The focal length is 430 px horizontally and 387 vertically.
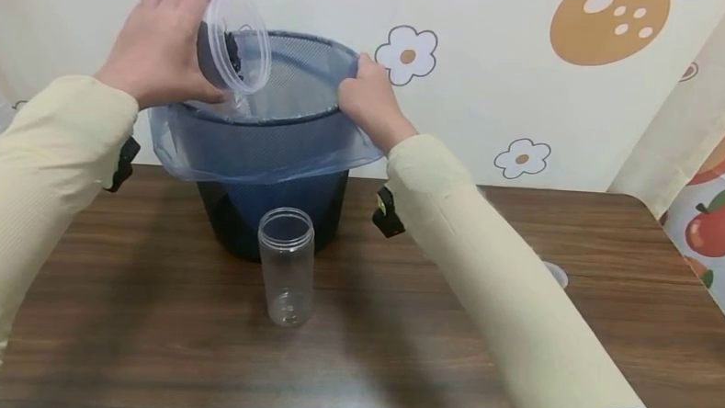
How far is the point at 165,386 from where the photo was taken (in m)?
0.443

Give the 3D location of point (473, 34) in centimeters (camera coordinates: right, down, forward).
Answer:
(14.5, -24.7, 57.3)

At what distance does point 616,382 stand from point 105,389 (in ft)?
1.524

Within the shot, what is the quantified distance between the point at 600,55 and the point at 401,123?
1.279ft

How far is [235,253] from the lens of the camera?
1.984ft

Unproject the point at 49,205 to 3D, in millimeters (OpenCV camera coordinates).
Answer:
(-188, 1, 248)

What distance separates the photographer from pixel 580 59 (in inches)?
23.67

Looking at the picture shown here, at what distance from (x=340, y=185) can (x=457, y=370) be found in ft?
0.981

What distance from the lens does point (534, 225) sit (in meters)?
0.686

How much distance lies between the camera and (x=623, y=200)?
75.9cm

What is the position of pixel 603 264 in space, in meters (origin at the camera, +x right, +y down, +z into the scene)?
(0.353, 0.098, 0.639)

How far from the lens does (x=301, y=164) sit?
44.6 cm

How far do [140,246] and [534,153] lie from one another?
634 millimetres

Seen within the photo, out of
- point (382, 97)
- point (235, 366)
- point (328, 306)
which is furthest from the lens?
point (328, 306)

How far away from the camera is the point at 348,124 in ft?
1.488

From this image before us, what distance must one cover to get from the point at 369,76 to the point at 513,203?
0.436 metres

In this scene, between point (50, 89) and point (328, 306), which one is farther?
point (328, 306)

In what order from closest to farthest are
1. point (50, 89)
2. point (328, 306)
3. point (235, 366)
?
1. point (50, 89)
2. point (235, 366)
3. point (328, 306)

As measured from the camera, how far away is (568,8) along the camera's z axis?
558 millimetres

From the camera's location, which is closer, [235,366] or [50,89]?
[50,89]

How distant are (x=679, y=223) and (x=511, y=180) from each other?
10.77 inches

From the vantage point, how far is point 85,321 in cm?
48.5
